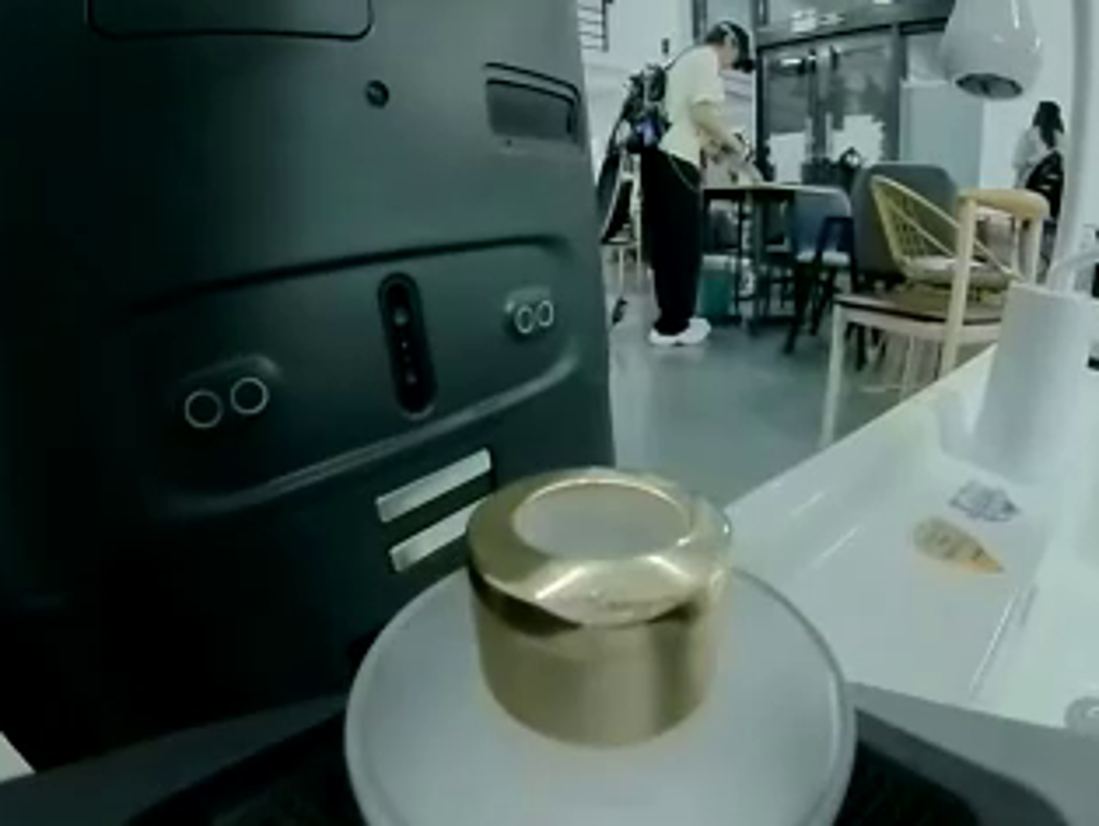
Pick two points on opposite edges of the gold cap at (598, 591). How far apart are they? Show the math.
Actual span ≈ 4.2 cm
Endpoints: (598, 470), (598, 743)
Apparent span = 743 - 470 = 273 px
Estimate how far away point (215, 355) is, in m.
0.237
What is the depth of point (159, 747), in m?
0.064
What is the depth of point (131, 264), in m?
0.197
